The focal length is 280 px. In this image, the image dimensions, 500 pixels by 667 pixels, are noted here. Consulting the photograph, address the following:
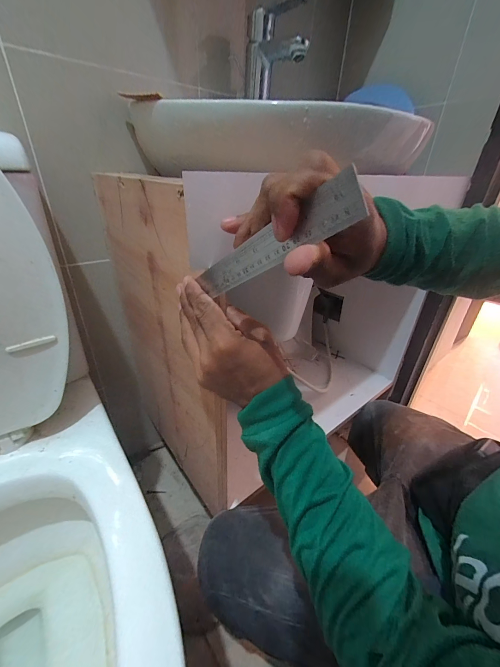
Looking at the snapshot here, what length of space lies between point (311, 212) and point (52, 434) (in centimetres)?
43.4

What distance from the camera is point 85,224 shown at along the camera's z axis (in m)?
0.510

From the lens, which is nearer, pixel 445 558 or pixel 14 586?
pixel 445 558

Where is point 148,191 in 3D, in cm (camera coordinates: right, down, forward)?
(-11.9, -16.6, 32.5)

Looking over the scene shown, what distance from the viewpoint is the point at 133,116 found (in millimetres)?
473

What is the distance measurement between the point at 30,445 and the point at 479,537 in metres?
0.530

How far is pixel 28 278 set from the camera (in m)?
0.314

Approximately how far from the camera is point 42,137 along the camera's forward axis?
1.407 ft

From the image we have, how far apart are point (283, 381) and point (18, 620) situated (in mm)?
509

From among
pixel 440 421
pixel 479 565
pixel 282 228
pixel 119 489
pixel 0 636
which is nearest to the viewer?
pixel 282 228

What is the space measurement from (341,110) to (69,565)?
0.697 meters

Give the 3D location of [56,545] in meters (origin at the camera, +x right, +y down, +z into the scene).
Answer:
(-0.276, 0.303, 0.398)

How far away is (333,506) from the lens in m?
0.245

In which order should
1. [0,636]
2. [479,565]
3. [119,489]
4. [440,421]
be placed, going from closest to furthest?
1. [479,565]
2. [119,489]
3. [0,636]
4. [440,421]

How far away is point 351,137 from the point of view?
1.130 feet

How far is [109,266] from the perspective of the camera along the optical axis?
0.559 metres

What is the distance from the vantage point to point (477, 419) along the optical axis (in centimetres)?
100.9

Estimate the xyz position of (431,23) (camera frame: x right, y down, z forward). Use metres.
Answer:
(0.483, -0.826, 0.741)

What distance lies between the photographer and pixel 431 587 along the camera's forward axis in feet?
1.030

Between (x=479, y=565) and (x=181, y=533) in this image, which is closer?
(x=479, y=565)

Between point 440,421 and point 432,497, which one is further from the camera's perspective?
point 440,421

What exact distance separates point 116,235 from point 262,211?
0.381 metres

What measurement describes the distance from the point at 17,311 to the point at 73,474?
0.206 meters
